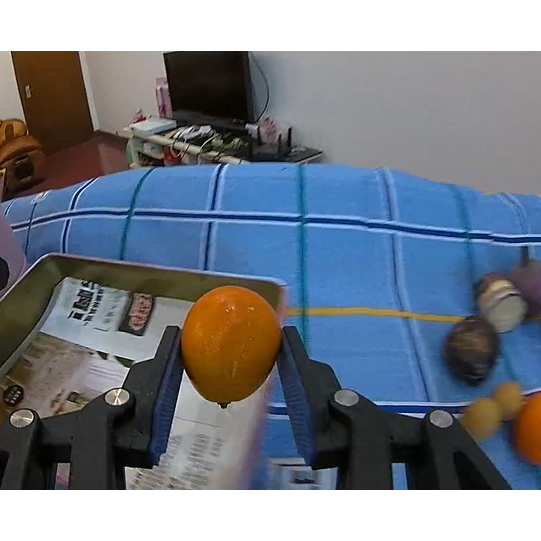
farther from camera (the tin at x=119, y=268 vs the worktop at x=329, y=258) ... worktop
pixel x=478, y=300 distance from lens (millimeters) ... 226
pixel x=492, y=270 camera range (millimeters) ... 248
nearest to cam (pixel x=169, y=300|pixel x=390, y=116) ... pixel x=169, y=300
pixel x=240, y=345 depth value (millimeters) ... 100
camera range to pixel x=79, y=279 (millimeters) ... 242
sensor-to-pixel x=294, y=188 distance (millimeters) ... 283
